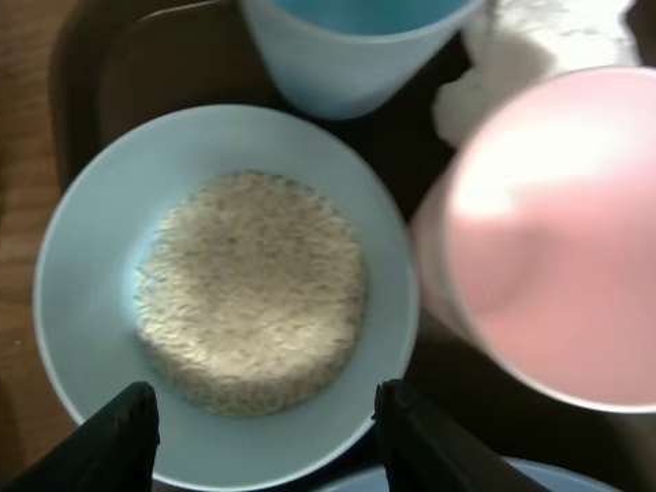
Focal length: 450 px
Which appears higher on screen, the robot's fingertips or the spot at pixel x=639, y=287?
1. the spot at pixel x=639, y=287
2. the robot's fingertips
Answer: 1
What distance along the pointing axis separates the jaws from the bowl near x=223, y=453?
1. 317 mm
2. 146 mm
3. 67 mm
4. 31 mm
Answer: 4
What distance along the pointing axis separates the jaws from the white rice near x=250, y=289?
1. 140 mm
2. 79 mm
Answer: 2
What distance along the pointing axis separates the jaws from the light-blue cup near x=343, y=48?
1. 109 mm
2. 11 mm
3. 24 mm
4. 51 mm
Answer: 4
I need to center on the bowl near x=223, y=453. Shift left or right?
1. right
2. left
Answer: 2
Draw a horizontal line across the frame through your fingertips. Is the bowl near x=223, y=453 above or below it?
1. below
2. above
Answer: 1
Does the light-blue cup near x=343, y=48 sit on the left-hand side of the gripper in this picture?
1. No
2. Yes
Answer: 1
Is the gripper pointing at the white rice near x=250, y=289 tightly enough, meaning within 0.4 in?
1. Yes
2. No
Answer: 2
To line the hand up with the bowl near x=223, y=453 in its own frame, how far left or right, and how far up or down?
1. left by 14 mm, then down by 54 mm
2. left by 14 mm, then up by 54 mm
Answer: 1
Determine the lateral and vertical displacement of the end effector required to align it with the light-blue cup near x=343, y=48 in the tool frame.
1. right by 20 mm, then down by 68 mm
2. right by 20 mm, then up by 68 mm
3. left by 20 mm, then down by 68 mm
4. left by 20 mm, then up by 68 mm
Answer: 2
